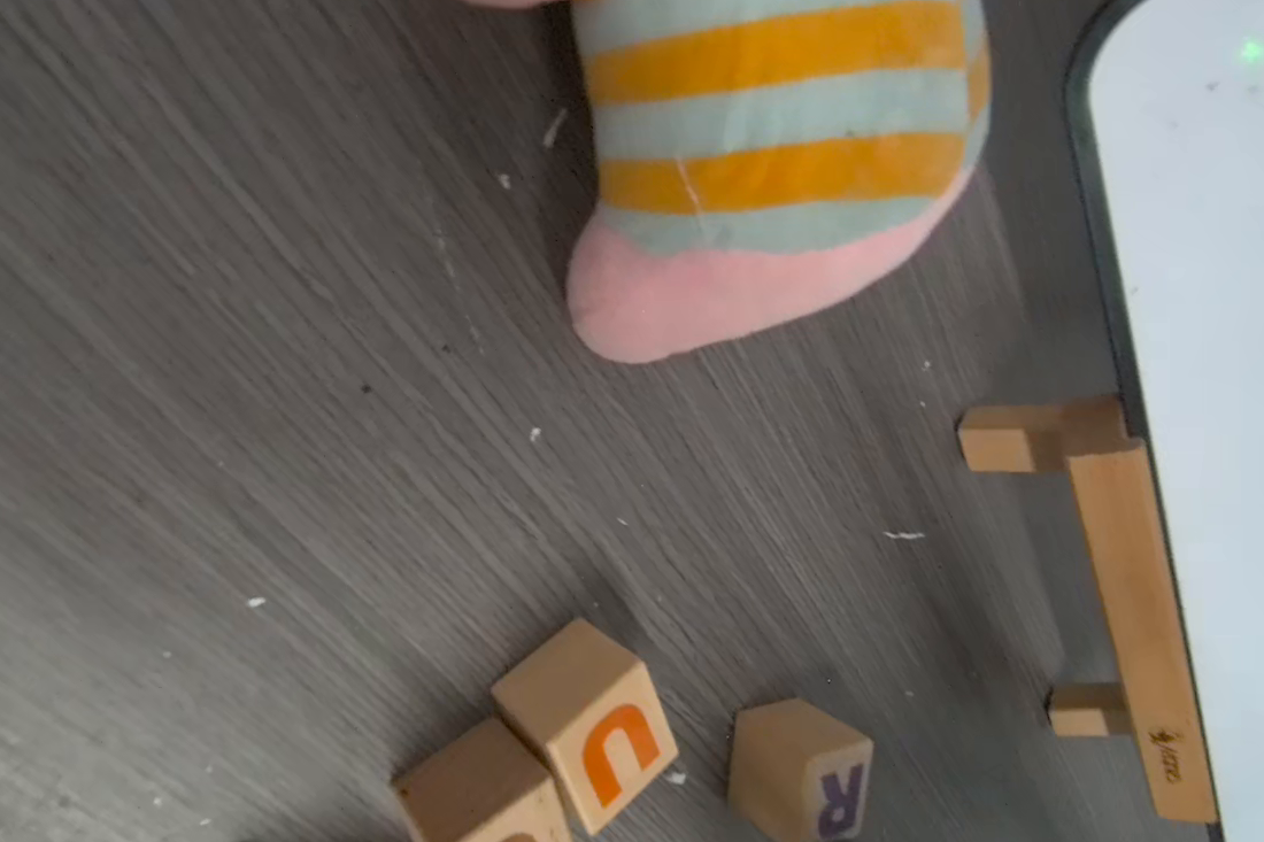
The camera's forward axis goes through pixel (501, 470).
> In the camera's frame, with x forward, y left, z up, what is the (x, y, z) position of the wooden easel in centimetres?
24.0, -17.0, 0.5
